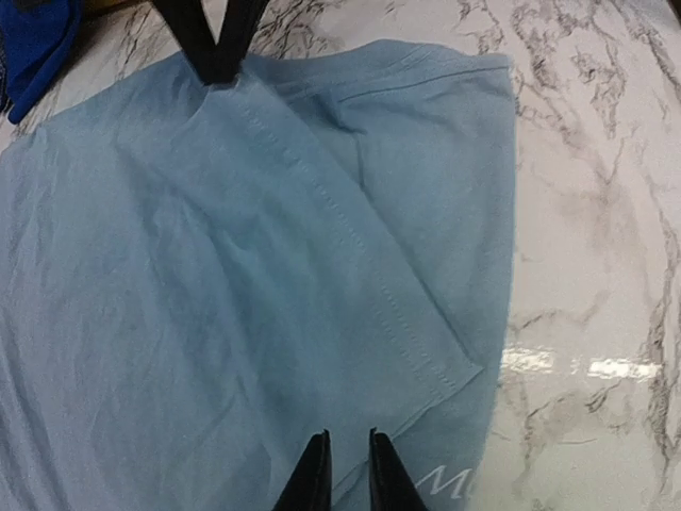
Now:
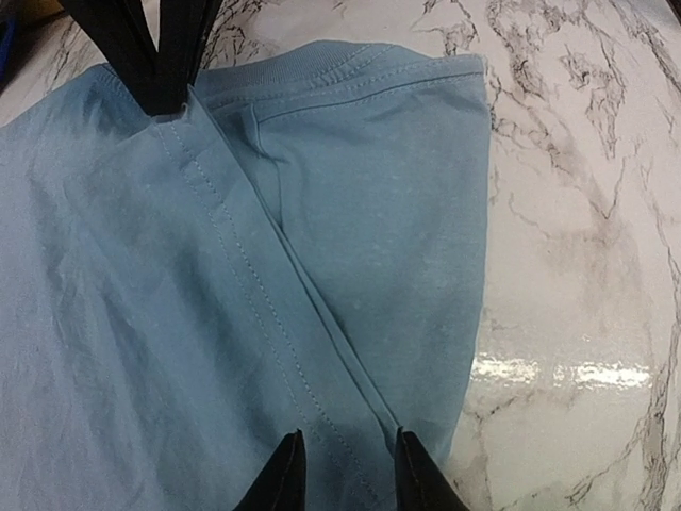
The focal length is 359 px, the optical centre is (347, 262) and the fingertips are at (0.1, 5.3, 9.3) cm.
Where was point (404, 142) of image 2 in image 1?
[451, 119]
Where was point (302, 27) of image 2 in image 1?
[363, 27]
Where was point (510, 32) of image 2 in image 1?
[531, 36]
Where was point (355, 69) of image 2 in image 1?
[412, 63]
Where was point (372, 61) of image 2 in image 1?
[425, 57]
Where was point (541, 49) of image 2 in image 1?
[555, 50]
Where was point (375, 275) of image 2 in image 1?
[432, 217]
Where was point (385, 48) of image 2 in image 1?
[434, 48]
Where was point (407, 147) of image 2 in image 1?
[452, 122]
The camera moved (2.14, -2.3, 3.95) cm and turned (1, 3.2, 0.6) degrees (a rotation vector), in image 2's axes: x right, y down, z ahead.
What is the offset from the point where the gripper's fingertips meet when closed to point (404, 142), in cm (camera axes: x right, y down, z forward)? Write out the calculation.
Same point in image 1: (451, 119)
Lens distortion: too large to triangulate
Depth ≈ 13.2 cm
Right of the camera ≈ 2.2 cm
Down from the camera ≈ -4.6 cm
From the fingertips = (right, down, depth) − fingertips = (2.2, -4.6, 13.2) − (0.1, 5.3, 9.3) = (2.1, -9.9, 3.9) cm
Is that point where the fingertips would close? no
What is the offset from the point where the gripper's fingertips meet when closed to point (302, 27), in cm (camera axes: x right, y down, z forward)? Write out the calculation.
Same point in image 1: (363, 27)
Lens distortion: too large to triangulate
Depth ≈ 16.4 cm
Right of the camera ≈ -2.4 cm
Down from the camera ≈ -12.7 cm
From the fingertips = (right, down, depth) − fingertips = (-2.4, -12.7, 16.4) − (0.1, 5.3, 9.3) = (-2.5, -18.0, 7.1) cm
Is that point where the fingertips would close? no
